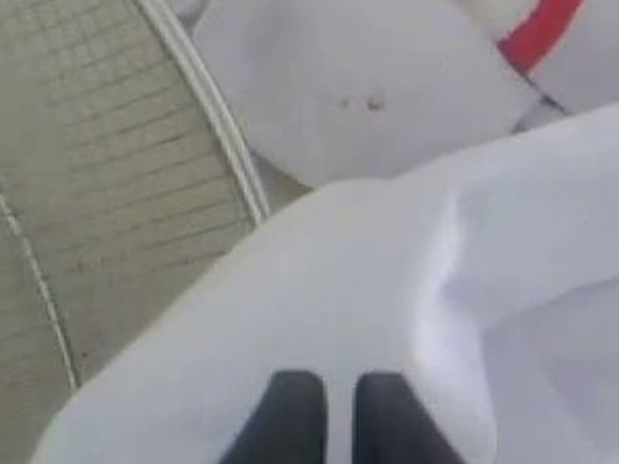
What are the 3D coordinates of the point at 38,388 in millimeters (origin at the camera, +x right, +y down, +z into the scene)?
(-74, 43, 285)

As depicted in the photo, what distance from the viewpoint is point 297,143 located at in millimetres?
302

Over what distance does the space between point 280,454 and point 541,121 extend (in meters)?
0.229

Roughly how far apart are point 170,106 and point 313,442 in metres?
0.220

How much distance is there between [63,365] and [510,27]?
0.162 metres

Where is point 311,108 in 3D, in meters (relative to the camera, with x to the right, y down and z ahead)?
(0.001, -0.036, 0.296)

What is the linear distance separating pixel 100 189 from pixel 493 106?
0.117 metres

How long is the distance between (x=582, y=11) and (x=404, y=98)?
0.193 ft

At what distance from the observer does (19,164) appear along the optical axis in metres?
0.292

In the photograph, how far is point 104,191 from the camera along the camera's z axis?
29.9 centimetres

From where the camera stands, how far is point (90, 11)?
300mm

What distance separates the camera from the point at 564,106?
30.5cm

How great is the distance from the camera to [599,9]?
0.960 feet

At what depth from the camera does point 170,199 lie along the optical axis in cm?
30.5

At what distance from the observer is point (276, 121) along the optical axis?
0.300 m

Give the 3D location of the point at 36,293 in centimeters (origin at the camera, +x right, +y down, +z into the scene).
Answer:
(-7.6, 1.7, 28.9)

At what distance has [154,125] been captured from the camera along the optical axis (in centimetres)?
30.5
